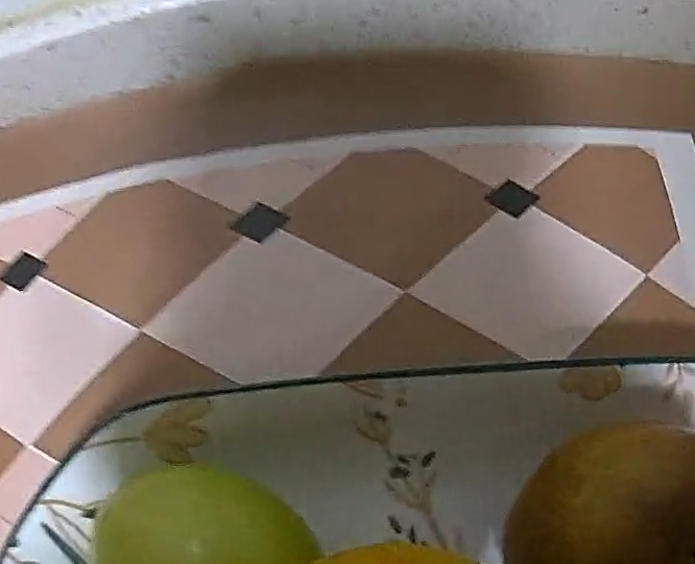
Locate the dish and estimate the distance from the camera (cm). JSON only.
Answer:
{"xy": [350, 413], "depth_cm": 16.4}

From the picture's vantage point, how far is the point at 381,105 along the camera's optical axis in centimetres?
22.0

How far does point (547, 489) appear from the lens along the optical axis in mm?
134

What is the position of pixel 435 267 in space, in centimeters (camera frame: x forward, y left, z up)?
(20.1, -2.7, 0.5)

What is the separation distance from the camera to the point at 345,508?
16.9cm

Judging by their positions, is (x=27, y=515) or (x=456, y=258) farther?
(x=456, y=258)

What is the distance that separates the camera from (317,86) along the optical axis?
0.222 m

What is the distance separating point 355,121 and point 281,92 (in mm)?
29

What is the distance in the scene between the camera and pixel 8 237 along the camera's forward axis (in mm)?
205

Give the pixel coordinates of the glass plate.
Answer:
(454, 397)

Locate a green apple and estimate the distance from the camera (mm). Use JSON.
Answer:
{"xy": [198, 548], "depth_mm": 122}

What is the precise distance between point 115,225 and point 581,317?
155 mm

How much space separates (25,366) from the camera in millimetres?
190

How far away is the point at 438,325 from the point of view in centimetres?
19.5

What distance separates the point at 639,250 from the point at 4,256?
0.218 metres

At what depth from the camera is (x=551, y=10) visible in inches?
8.13

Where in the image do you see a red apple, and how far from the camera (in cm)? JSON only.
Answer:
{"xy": [631, 538], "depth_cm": 11.5}

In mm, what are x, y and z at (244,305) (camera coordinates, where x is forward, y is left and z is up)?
(196, 31, -7)

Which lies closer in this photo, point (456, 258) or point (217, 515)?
point (217, 515)

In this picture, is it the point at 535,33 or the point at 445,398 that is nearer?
the point at 445,398

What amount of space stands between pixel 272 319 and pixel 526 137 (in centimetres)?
10.8
